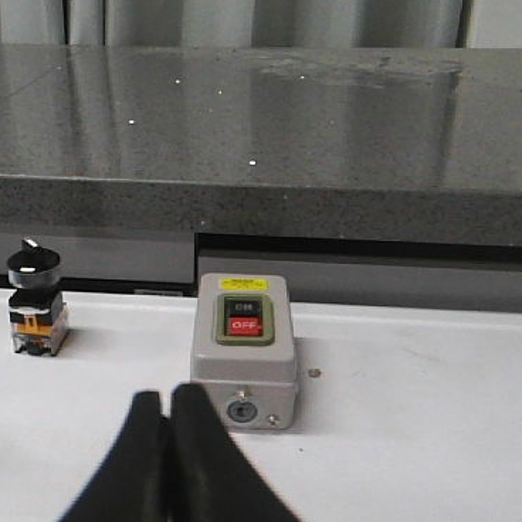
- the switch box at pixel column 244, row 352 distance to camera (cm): 38.2
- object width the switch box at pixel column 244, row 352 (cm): 5.6
